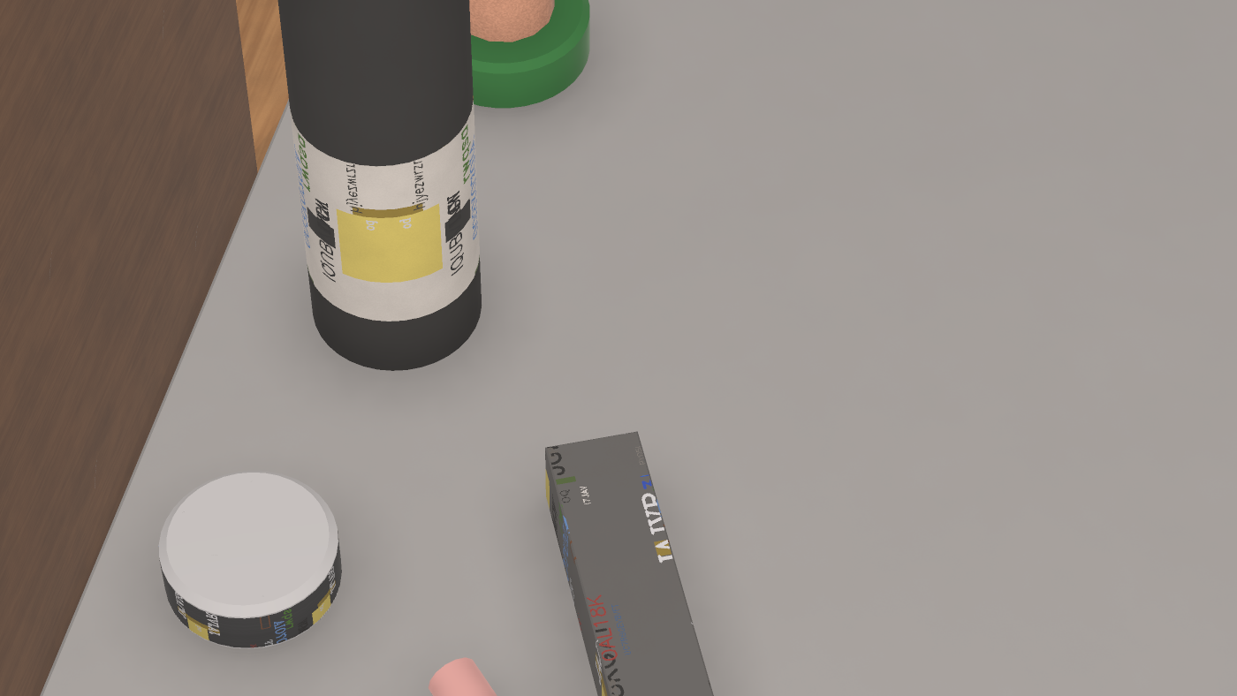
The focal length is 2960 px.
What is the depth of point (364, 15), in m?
1.322
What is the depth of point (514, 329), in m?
1.528
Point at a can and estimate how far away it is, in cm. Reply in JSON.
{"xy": [250, 559], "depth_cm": 139.3}
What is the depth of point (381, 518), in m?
1.452
